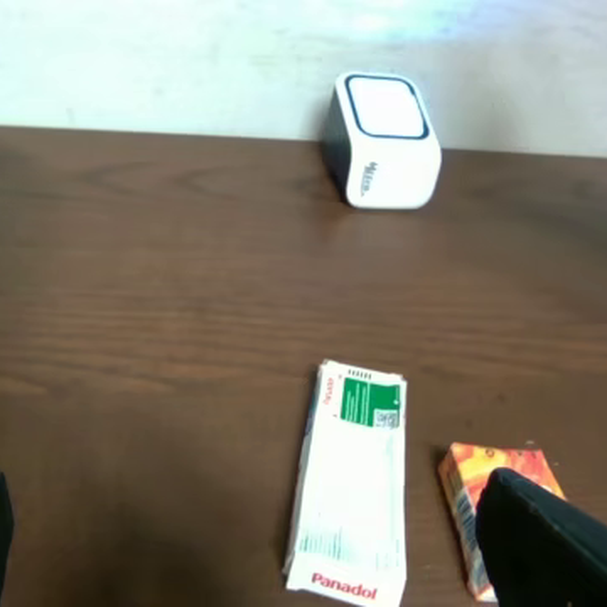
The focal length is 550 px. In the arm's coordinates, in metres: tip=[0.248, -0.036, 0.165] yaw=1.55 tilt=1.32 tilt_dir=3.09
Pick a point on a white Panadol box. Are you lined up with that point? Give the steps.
White Panadol box: at (348, 537)
Spot straight below the gripper: below the picture
Gap right in the picture: about 0.070 m
Gap up in the picture: about 0.073 m
Picture right, in the arm's axes = (cos(yaw), sin(yaw)) = (cos(1.55), sin(1.55)) = (0.021, 1.000)
Picture up, in the arm's axes = (-sin(yaw), cos(yaw)) = (-1.000, 0.021)
Move = gap right * picture right + gap up * picture up = 0.070 * (0.021, 1.000) + 0.073 * (-1.000, 0.021) = (-0.072, 0.072) m
New position = tip + move = (0.248, -0.036) + (-0.072, 0.072) = (0.176, 0.036) m
Length of the move = sqrt((-0.072)^2 + 0.072^2) = 0.102 m
Lined up (within 0.02 m)? 0.102 >= 0.02, so no
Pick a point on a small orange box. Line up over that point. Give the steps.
Small orange box: at (471, 461)
Spot straight below the gripper: below the picture
Gap right in the picture: about 0.141 m
Gap up in the picture: about 0.116 m
Picture right, in the arm's axes = (cos(yaw), sin(yaw)) = (cos(1.55), sin(1.55)) = (0.021, 1.000)
Picture up, in the arm's axes = (-sin(yaw), cos(yaw)) = (-1.000, 0.021)
Move = gap right * picture right + gap up * picture up = 0.141 * (0.021, 1.000) + 0.116 * (-1.000, 0.021) = (-0.113, 0.143) m
New position = tip + move = (0.248, -0.036) + (-0.113, 0.143) = (0.135, 0.107) m
Length of the move = sqrt((-0.113)^2 + 0.143^2) = 0.182 m
Already lined up (within 0.02 m)? 0.182 >= 0.02, so no
